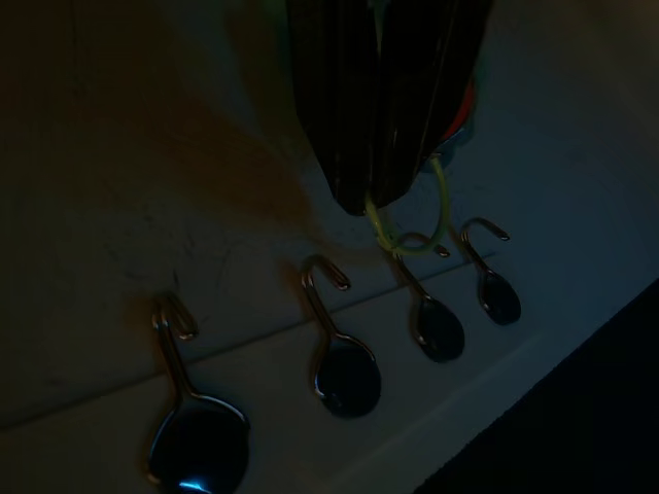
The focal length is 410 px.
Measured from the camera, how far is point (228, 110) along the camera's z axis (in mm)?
113

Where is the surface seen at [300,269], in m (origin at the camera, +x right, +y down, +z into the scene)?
(-0.008, 0.004, 0.112)

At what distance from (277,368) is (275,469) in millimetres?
22

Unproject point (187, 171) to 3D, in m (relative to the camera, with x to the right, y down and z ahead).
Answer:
(-0.036, -0.021, 0.103)

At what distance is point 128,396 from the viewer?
0.261 feet

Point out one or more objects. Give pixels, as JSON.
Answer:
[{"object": "pale green ring", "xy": [411, 221]}]

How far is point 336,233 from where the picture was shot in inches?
4.85

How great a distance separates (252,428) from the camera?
9.0 centimetres

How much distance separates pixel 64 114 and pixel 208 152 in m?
0.033

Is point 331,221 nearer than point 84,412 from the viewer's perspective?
No

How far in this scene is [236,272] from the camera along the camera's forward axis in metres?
0.102

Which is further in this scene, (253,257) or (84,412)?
(253,257)

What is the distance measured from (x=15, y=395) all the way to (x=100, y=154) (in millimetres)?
52

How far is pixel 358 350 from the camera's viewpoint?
10.9cm

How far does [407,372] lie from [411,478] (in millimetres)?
27

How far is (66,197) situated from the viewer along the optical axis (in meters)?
0.086

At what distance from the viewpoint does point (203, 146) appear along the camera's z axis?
0.107 meters

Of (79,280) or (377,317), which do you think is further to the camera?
(377,317)
